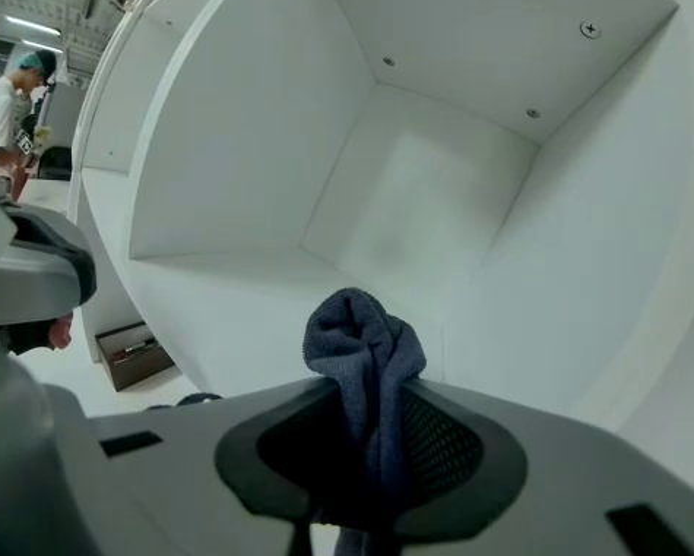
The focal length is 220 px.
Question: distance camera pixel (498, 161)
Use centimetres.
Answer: Estimated at 22 cm.

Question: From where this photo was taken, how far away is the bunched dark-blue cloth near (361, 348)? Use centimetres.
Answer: 11 cm.

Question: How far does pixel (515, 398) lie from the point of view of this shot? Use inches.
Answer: Close to 3 in.

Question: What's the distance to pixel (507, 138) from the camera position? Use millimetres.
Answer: Roughly 212 mm from the viewpoint.

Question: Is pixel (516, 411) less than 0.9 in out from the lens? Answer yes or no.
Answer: no

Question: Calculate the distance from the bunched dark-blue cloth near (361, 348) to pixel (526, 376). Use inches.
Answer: Estimated: 3 in.

